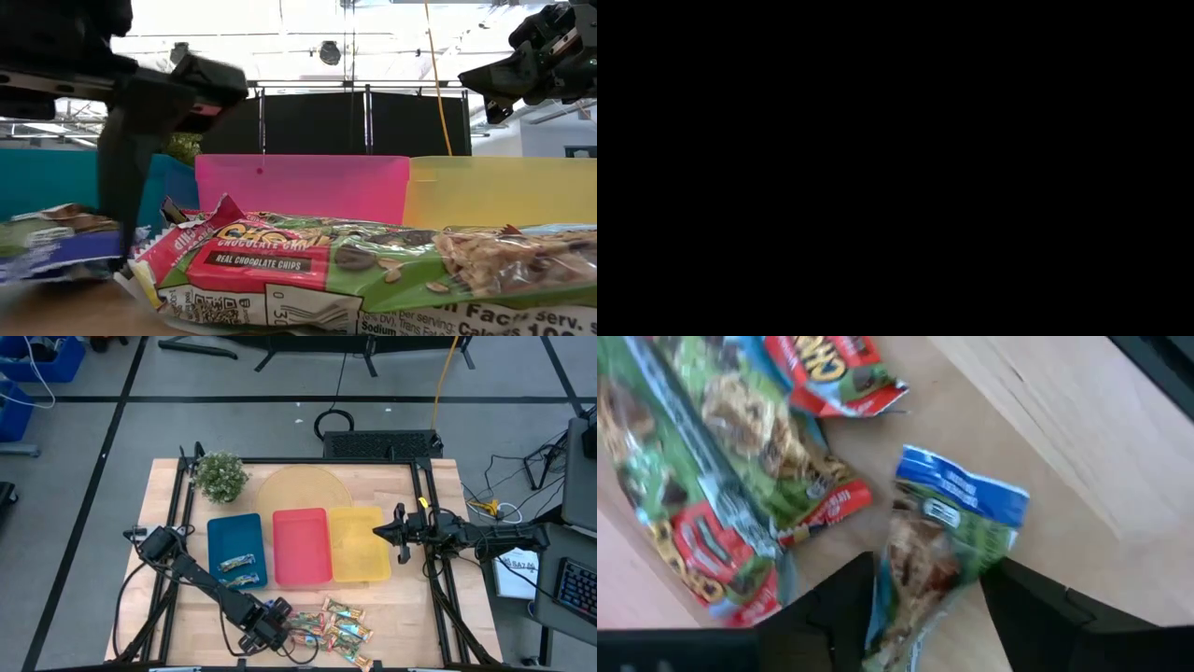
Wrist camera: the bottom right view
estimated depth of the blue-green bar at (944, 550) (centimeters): 8
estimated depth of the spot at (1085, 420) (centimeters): 10
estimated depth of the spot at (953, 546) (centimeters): 8
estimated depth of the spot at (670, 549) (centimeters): 9
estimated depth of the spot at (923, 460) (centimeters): 9
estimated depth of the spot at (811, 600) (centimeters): 7
